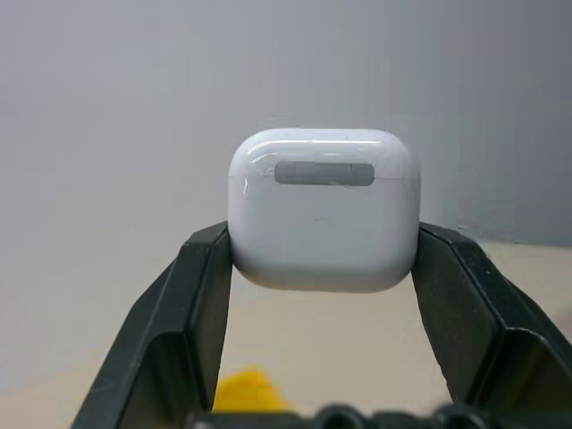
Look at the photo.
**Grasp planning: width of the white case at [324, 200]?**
1.9 in.

